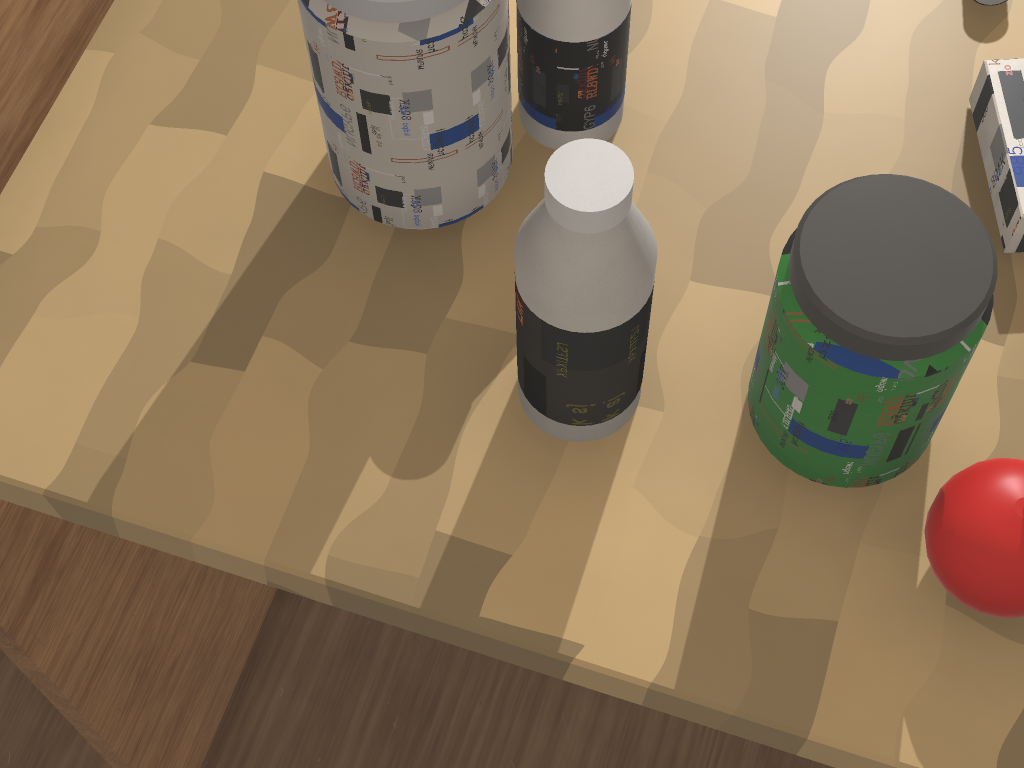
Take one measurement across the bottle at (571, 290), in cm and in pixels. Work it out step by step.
Real size ≈ 5.0 cm
Endpoints: (515, 290), (652, 290)
Apparent size = 652 − 515 = 137 px
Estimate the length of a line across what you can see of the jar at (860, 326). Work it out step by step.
Real size ≈ 7.5 cm
Endpoints: (774, 283), (961, 376)
Apparent size = √((961 − 774)² + (376 − 283)²) = 209 px
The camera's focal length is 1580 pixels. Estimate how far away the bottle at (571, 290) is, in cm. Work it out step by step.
Distance = focal length × real size / apparent size = 1580 × 5.0 / 137 = 57.7 cm
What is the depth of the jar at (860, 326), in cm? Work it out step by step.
Distance = focal length × real size / apparent size = 1580 × 7.5 / 209 = 56.7 cm
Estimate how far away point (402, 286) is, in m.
0.689
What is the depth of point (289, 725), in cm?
128.6
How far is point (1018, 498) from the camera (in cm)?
57.7
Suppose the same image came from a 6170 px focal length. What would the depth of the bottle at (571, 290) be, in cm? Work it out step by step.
Distance = focal length × real size / apparent size = 6170 × 5.0 / 137 = 225.2 cm
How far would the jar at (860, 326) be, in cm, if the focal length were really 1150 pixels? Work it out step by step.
Distance = focal length × real size / apparent size = 1150 × 7.5 / 209 = 41.3 cm
